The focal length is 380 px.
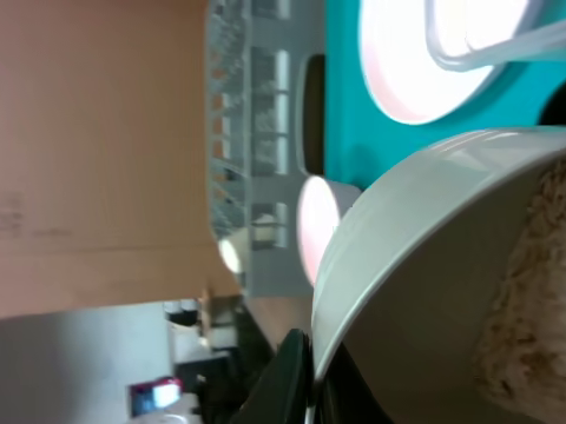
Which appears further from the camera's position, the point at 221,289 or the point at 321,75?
the point at 221,289

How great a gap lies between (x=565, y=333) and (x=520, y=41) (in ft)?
0.305

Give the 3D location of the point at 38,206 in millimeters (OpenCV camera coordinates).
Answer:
(-576, -13, 943)

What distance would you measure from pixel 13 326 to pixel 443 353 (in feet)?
13.284

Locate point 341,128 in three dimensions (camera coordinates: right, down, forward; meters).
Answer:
(0.069, -0.097, 0.445)

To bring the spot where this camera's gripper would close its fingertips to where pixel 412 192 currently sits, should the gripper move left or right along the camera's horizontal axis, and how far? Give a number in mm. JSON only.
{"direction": "right", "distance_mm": 20}

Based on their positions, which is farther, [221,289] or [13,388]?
[13,388]

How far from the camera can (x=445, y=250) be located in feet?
0.387

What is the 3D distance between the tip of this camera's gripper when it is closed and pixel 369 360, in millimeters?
35

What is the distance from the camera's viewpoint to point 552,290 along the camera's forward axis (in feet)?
0.377

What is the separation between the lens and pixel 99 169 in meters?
0.974

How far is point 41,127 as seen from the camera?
933 mm

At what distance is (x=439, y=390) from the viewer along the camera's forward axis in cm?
12.9

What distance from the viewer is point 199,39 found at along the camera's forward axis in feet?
3.325

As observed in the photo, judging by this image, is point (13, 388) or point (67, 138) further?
point (13, 388)

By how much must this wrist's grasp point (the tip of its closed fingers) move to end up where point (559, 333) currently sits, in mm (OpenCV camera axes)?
(81, 4, 19)

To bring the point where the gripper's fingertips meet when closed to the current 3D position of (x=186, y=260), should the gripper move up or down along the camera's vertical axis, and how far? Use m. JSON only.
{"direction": "down", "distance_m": 0.097}

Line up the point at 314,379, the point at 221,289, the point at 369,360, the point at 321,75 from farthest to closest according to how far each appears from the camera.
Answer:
the point at 221,289
the point at 321,75
the point at 369,360
the point at 314,379

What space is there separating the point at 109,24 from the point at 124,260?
58.4 centimetres

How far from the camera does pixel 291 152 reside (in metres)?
0.488

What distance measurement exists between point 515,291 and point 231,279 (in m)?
0.998

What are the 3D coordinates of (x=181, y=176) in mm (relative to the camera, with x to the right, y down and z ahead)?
(-266, -95, 1029)

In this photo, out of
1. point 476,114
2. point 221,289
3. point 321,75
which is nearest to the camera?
point 476,114

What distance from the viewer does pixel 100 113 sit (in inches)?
38.01

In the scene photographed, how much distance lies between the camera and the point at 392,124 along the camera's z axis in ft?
1.130

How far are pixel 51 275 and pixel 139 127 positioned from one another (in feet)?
1.367
